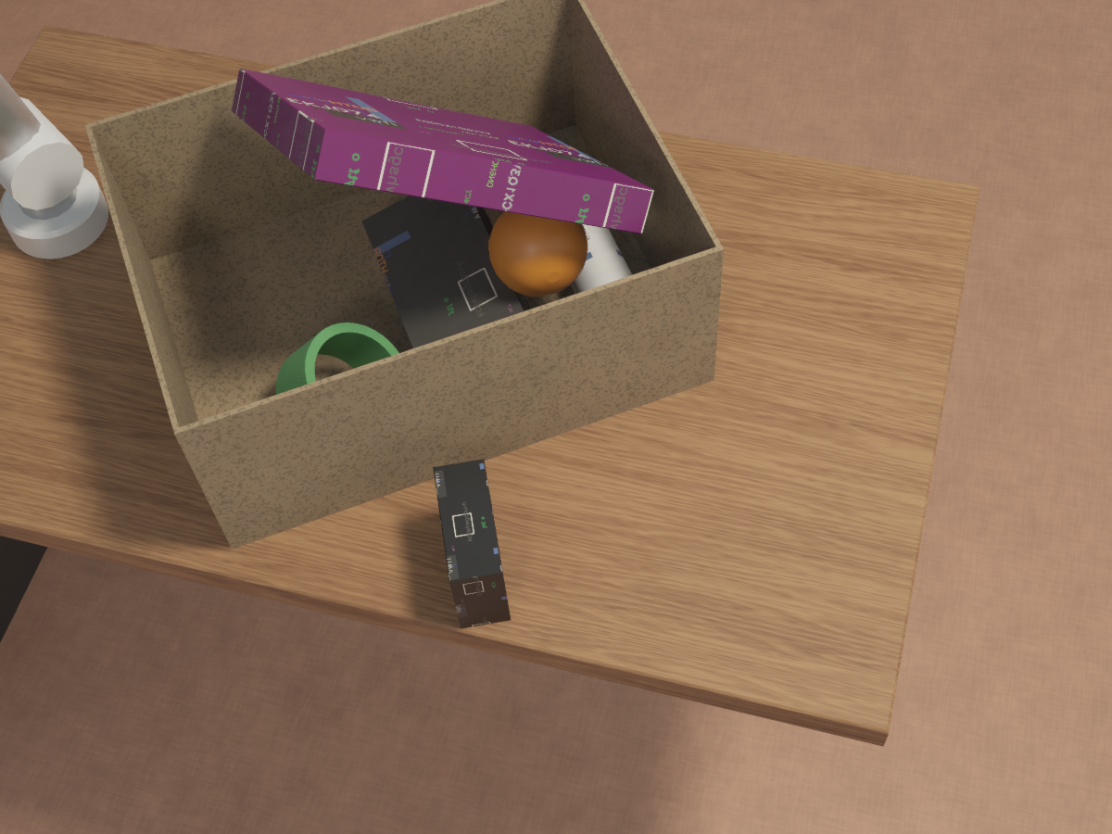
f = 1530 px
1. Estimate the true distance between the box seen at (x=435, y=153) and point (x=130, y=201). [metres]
Approximately 0.4 meters.
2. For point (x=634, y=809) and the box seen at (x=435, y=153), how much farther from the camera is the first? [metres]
Close to 0.8 meters.
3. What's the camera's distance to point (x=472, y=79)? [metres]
Around 1.3 meters.
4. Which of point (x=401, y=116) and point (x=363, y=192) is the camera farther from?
Looks like point (x=363, y=192).
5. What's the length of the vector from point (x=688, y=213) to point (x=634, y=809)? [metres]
Looks like 0.9 meters.
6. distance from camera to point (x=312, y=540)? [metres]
Maybe 1.2 meters.
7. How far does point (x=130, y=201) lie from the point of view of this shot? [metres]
I'd say 1.2 meters.
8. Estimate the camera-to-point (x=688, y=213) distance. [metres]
That's 1.1 meters.
